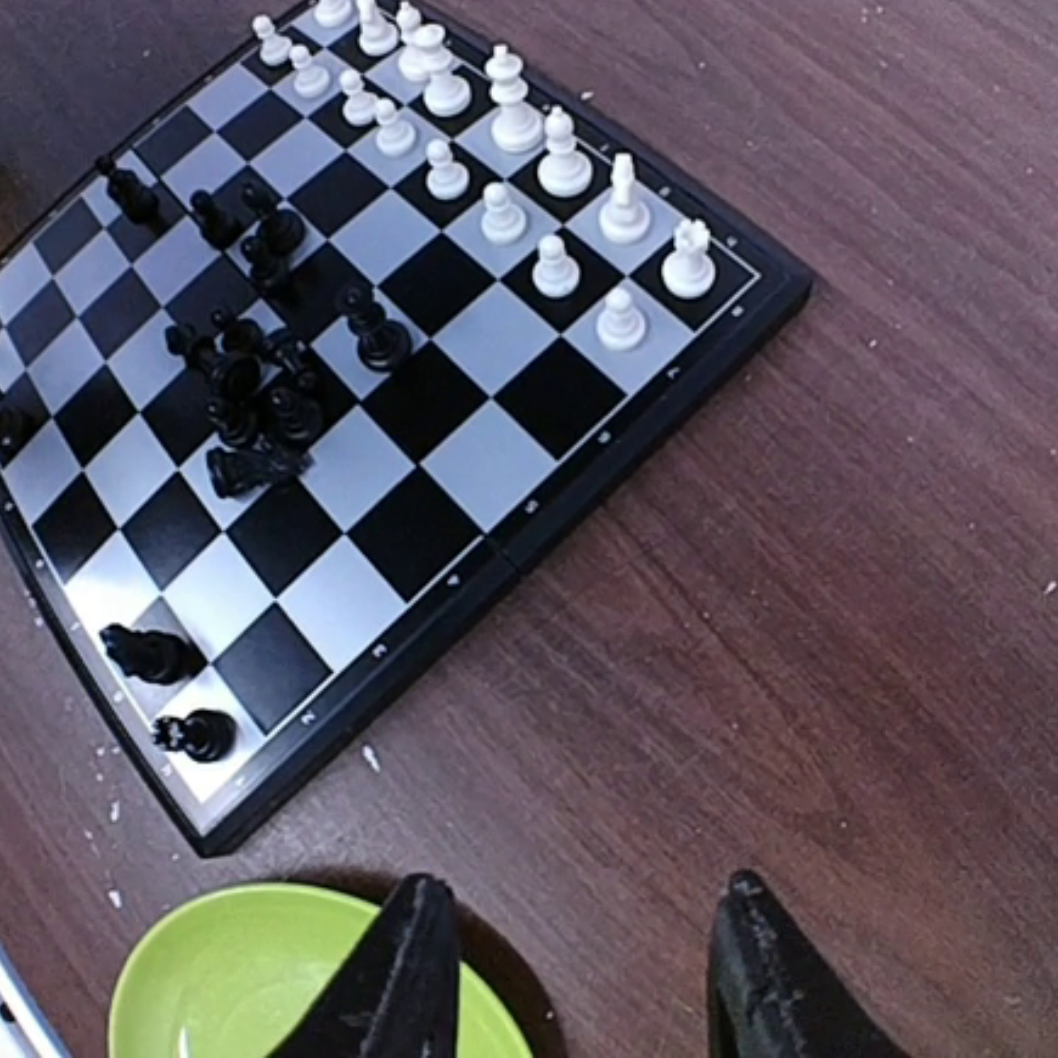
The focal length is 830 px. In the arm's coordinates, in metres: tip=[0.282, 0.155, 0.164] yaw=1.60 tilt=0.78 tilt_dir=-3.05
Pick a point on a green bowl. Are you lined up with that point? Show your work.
Green bowl: at (222, 978)
Where the gripper would land if it went straight down: (613, 825)
Error right in the image ≈ -0.129 m
Error up in the image ≈ -0.060 m
Image right, in the arm's axes = (cos(yaw), sin(yaw)) = (cos(1.60), sin(1.60)) = (-0.029, 1.000)
Image up, in the arm's axes = (-sin(yaw), cos(yaw)) = (-1.000, -0.029)
Move = error right × image right + error up × image up = -0.129 × (-0.029, 1.000) + (-0.060) × (-1.000, -0.029) = (0.064, -0.127) m
New position = tip + move = (0.282, 0.155) + (0.064, -0.127) = (0.346, 0.028) m
Length of the move = √(0.064² + (-0.127)²) = 0.142 m
Lined up (within 0.02 m)? 0.142 ≥ 0.02, so no
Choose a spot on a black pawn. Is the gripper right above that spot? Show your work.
Black pawn: at (200, 735)
Where the gripper would land if it went straight down: (613, 825)
Error right in the image ≈ -0.125 m
Error up in the image ≈ 0.024 m
Image right, in the arm's axes = (cos(yaw), sin(yaw)) = (cos(1.60), sin(1.60)) = (-0.029, 1.000)
Image up, in the arm's axes = (-sin(yaw), cos(yaw)) = (-1.000, -0.029)
Move = error right × image right + error up × image up = -0.125 × (-0.029, 1.000) + 0.024 × (-1.000, -0.029) = (-0.020, -0.126) m
New position = tip + move = (0.282, 0.155) + (-0.020, -0.126) = (0.262, 0.029) m
Length of the move = √((-0.020)² + (-0.126)²) = 0.128 m
Lined up (within 0.02 m)? 0.128 ≥ 0.02, so no
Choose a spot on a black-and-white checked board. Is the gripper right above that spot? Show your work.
Black-and-white checked board: at (319, 594)
Where the gripper would land if it went straight down: (613, 825)
Error right in the image ≈ -0.090 m
Error up in the image ≈ 0.071 m
Image right, in the arm's axes = (cos(yaw), sin(yaw)) = (cos(1.60), sin(1.60)) = (-0.029, 1.000)
Image up, in the arm's axes = (-sin(yaw), cos(yaw)) = (-1.000, -0.029)
Move = error right × image right + error up × image up = -0.090 × (-0.029, 1.000) + 0.071 × (-1.000, -0.029) = (-0.068, -0.092) m
New position = tip + move = (0.282, 0.155) + (-0.068, -0.092) = (0.214, 0.063) m
Length of the move = √((-0.068)² + (-0.092)²) = 0.114 m
Lined up (within 0.02 m)? 0.114 ≥ 0.02, so no
